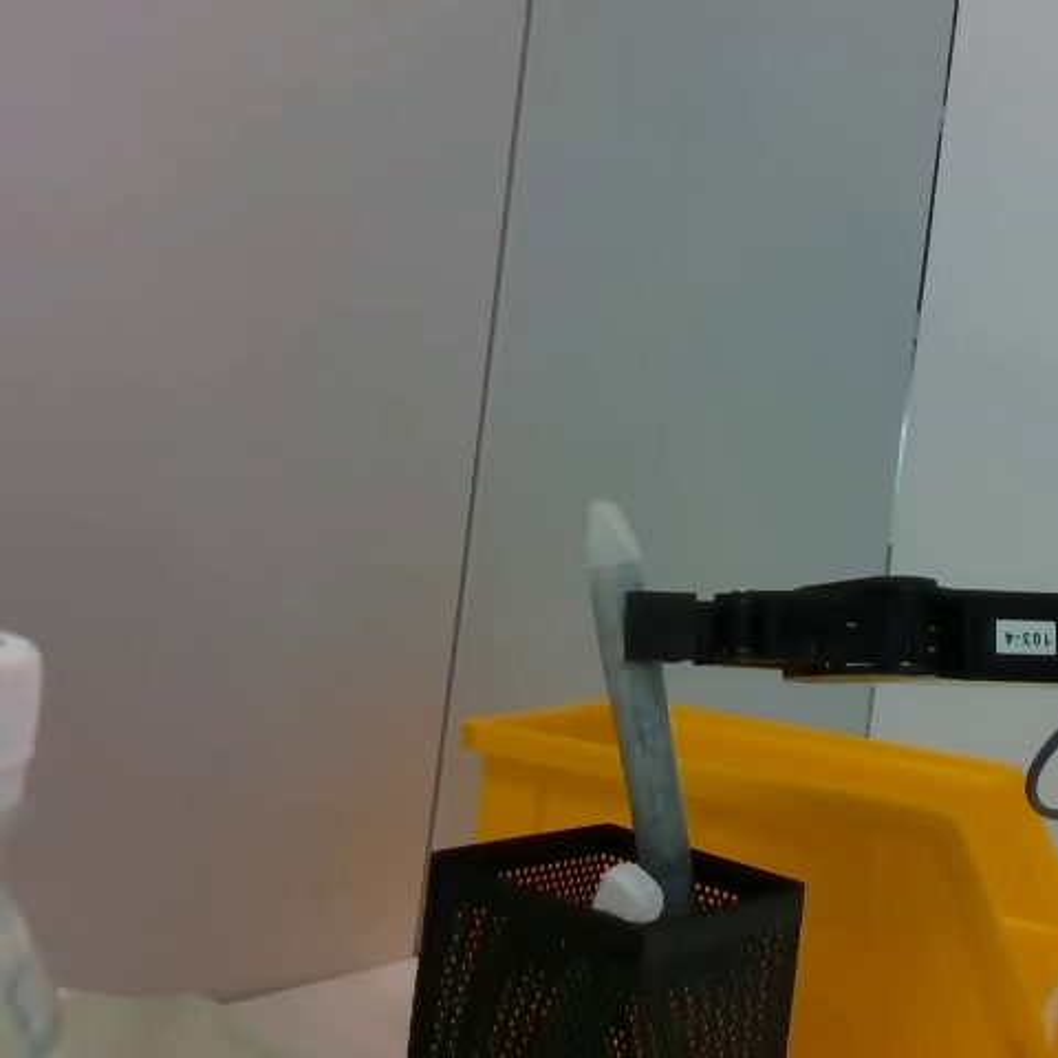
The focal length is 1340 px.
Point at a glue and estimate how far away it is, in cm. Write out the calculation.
Location: (633, 891)
Edges: (601, 881), (661, 903)
Apparent size = √((661 − 601)² + (903 − 881)²) = 64 px
Real size ≈ 1.5 cm
Depth = focal length × real size ÷ apparent size = 1340 × 1.5 ÷ 64 = 31.4 cm
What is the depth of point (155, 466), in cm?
47.5
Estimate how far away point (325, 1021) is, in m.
0.517
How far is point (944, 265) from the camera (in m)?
0.945
